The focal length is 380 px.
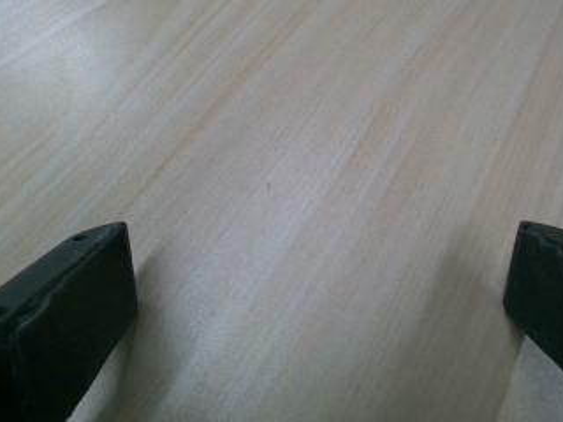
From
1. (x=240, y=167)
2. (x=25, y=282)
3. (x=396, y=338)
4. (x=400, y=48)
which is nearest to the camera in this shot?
(x=25, y=282)

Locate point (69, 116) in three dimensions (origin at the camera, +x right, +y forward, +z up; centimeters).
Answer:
(-7.1, 12.7, 3.1)

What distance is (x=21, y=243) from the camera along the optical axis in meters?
0.106

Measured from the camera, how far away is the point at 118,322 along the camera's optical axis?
0.265 feet

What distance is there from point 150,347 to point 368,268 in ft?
0.196

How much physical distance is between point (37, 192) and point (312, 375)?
0.095 meters

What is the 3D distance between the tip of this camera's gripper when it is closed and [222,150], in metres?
0.040

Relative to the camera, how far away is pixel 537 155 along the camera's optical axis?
4.68 inches

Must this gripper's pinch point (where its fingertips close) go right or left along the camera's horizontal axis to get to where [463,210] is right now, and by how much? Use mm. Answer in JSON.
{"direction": "right", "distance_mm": 44}

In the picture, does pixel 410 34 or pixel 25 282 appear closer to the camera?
pixel 25 282

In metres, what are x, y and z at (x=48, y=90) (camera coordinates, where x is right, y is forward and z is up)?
(-0.081, 0.132, 0.042)

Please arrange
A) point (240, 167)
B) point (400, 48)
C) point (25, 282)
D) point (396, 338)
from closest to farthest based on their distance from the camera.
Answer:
point (25, 282) < point (396, 338) < point (240, 167) < point (400, 48)

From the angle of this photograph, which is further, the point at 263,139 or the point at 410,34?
the point at 410,34

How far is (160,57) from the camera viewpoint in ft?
0.457

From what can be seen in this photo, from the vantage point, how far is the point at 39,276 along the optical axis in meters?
0.065

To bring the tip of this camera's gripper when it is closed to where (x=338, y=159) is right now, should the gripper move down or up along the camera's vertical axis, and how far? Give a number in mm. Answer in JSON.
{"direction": "up", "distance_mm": 24}

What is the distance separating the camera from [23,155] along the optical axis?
4.72 inches

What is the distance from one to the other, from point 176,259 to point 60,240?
0.111 feet

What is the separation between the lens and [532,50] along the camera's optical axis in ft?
0.458

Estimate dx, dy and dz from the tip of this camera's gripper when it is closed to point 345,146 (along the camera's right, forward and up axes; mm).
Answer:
(11, 8, 28)

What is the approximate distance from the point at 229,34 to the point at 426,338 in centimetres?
12.4

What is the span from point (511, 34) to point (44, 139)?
0.558 ft

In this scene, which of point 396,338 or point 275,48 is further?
point 275,48

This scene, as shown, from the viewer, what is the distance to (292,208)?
0.112 metres

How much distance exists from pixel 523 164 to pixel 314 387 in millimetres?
92

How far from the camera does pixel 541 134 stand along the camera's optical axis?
12.2 cm

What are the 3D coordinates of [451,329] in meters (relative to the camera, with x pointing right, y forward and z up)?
(0.043, 0.096, -0.030)
